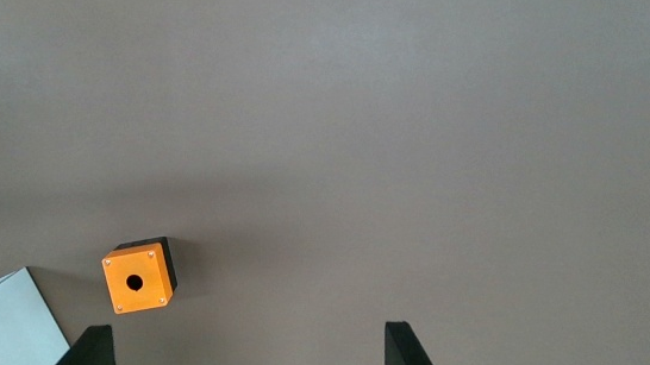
Could a parallel gripper set to 4.3 cm close around the orange box? no
Estimate how far from the lens the orange box is. Answer in cm. Number only. 59.3
